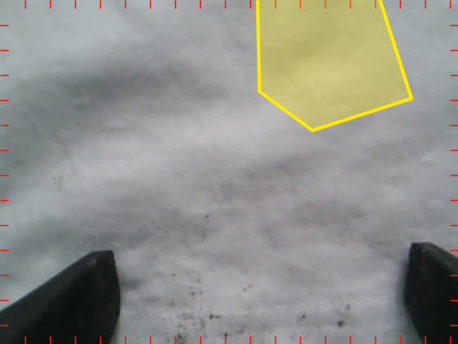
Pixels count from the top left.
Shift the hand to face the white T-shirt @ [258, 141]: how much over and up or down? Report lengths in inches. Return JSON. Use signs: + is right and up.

{"right_in": 0.0, "up_in": 1.5}

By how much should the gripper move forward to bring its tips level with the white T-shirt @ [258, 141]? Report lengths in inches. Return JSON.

{"value_in": 0.6}

